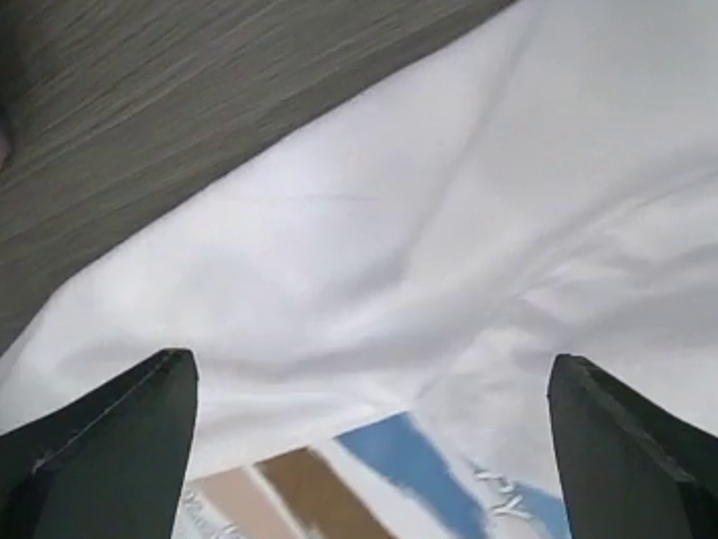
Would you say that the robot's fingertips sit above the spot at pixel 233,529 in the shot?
yep
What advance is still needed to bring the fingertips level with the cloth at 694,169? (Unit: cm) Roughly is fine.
9
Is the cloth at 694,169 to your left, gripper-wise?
nope
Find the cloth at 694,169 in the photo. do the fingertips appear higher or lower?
lower
